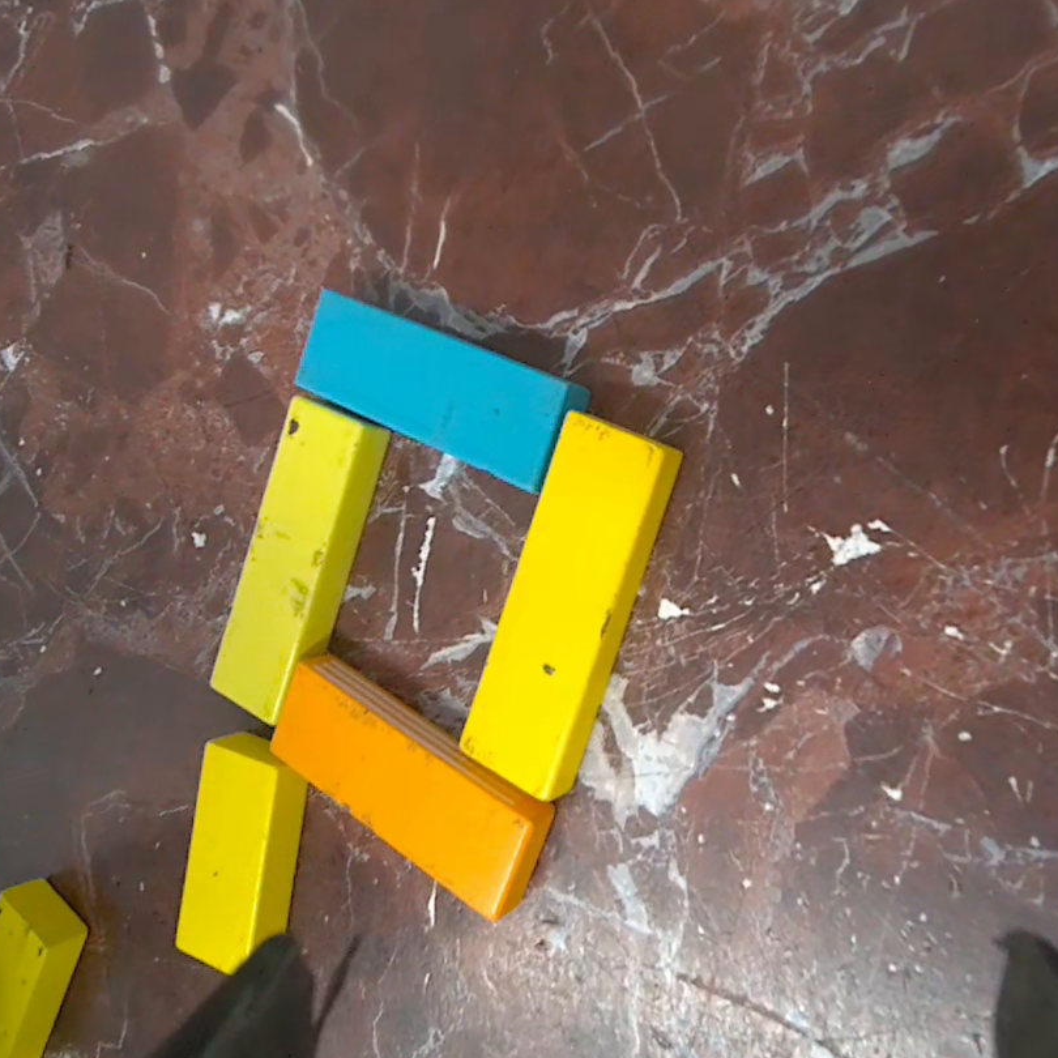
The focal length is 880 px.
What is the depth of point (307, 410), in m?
0.265
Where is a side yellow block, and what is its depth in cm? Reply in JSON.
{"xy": [35, 930], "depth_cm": 29.8}
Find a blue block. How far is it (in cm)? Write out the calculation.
Pixel: (453, 396)
Opposite edges: (418, 442), (458, 338)
Apparent size = sqrt((458 - 418)**2 + (442 - 338)**2) = 111 px
Actual size ~ 2.9 cm
Distance from the camera = focal length * actual size / apparent size = 880 * 2.9 / 111 = 23.0 cm
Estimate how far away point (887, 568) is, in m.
0.212
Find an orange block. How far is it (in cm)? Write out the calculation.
Pixel: (357, 745)
Opposite edges: (375, 831), (442, 733)
Apparent size = sqrt((442 - 375)**2 + (831 - 733)**2) = 119 px
Actual size ~ 3.2 cm
Distance from the camera = focal length * actual size / apparent size = 880 * 3.2 / 119 = 23.7 cm
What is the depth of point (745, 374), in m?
0.228
